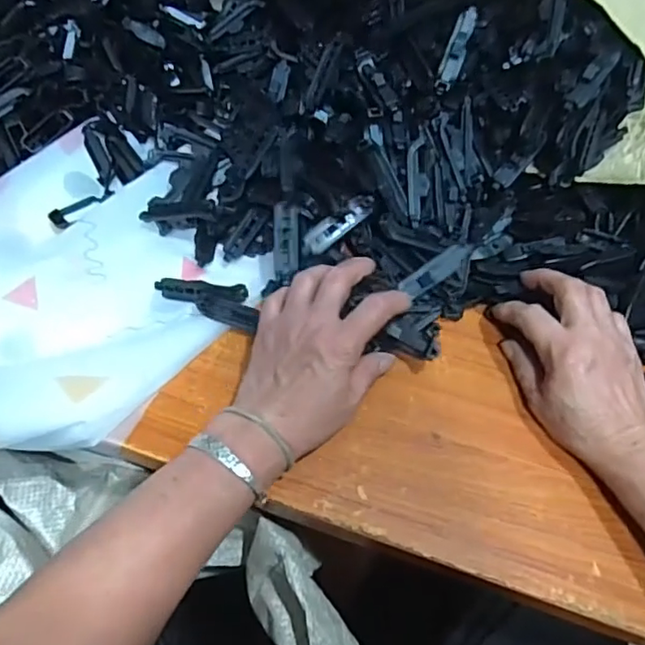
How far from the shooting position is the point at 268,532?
0.41 meters

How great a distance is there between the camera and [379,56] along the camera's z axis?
0.50 metres

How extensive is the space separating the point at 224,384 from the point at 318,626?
182mm

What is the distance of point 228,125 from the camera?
56.4 cm

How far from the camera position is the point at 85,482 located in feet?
1.72

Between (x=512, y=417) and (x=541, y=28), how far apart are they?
0.30m

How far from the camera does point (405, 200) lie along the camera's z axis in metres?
0.46

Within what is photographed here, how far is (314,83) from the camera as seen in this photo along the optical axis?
19.45 inches

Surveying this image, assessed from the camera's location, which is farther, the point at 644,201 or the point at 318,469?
the point at 644,201

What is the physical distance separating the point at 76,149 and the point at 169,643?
1.925ft

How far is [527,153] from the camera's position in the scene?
1.629 ft

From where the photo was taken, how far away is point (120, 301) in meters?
0.46

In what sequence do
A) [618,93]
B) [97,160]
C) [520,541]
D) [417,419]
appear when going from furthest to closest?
[97,160] > [618,93] > [417,419] > [520,541]

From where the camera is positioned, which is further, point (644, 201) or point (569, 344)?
point (644, 201)

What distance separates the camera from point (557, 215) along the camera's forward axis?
1.699ft

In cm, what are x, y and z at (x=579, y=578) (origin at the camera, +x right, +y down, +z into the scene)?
(16.7, 16.7, 37.0)

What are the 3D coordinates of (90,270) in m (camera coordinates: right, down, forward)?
(-0.188, -0.043, 0.460)

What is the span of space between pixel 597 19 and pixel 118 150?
425 millimetres

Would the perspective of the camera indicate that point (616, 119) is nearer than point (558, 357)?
No

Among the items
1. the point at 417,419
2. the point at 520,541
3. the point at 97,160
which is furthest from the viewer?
the point at 97,160

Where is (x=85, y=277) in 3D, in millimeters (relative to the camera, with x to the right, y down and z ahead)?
(-191, -36, 456)

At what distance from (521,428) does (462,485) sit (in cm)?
6.6

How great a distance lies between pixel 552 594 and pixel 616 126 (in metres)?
0.38
